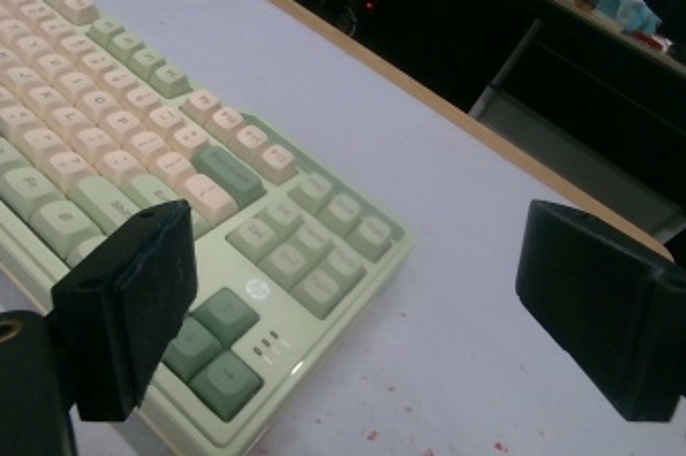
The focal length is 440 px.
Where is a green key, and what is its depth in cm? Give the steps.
Position in the image: (214, 163)
Edge pixels: (203, 150), (256, 198)
Apparent span = sqrt((256 - 203)**2 + (198 - 150)**2) = 72 px
True span ~ 3.7 cm
Depth = focal length * true span / apparent span = 440 * 3.7 / 72 = 22.6 cm
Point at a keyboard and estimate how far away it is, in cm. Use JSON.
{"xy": [61, 130], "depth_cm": 20.9}
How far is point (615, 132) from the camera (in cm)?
145.9
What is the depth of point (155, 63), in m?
0.258
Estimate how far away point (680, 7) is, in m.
1.179
